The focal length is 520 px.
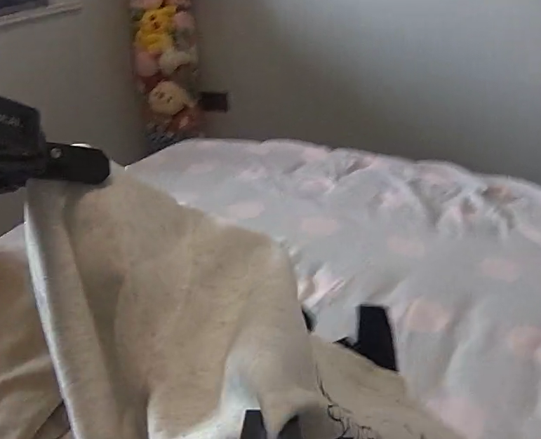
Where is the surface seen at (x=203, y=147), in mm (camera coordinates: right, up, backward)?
(-171, 186, -1328)

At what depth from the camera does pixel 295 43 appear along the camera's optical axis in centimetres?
199.2

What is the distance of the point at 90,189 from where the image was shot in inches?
8.27

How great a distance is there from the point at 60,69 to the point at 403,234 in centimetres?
155.2

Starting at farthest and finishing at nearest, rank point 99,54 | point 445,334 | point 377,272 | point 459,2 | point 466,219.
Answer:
point 99,54
point 459,2
point 466,219
point 377,272
point 445,334

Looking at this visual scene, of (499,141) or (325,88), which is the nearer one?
(499,141)

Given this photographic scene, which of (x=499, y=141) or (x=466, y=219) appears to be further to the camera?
(x=499, y=141)

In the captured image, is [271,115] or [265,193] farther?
[271,115]

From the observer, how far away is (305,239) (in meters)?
0.85

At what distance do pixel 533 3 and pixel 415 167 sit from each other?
90.8cm

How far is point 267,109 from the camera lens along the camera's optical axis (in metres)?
2.18

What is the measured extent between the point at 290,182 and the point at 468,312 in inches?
20.07

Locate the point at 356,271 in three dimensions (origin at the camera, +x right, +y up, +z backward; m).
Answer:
(0.125, -0.074, -0.751)

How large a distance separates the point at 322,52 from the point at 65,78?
3.239 feet

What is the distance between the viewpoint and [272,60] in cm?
207.4

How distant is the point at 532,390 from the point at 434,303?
192 millimetres

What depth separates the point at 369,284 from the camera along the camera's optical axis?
2.373 feet

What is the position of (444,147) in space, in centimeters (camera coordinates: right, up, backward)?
(63.0, 27.5, -183.6)

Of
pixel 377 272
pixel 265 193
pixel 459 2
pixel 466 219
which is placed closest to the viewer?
pixel 377 272

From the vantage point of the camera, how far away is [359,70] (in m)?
1.90

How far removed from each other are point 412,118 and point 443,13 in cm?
41.1

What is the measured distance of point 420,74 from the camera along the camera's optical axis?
1.79 meters

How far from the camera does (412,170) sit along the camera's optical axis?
43.67 inches
